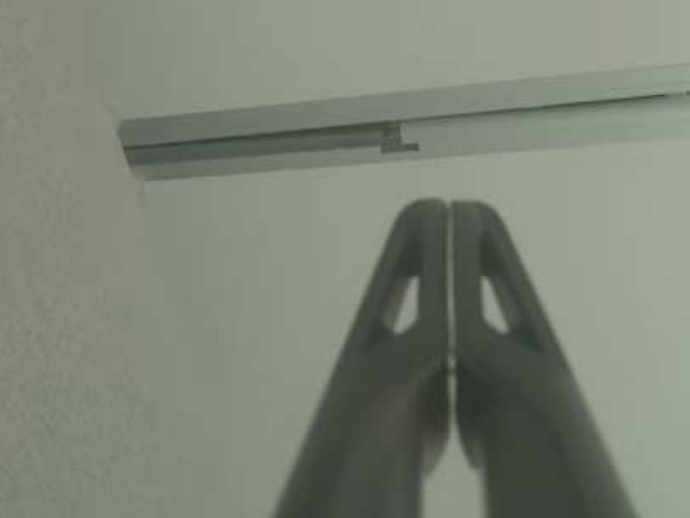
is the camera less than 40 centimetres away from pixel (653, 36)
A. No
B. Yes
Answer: A
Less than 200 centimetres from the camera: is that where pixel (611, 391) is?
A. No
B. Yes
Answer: B
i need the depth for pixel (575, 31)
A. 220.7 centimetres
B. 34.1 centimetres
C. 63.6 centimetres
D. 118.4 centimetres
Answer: C
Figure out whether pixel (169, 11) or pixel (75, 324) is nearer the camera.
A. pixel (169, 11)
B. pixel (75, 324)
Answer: B
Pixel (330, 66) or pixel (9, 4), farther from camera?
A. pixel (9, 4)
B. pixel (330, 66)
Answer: B
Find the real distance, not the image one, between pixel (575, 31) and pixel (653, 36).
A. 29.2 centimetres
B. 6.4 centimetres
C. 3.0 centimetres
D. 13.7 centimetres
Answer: B
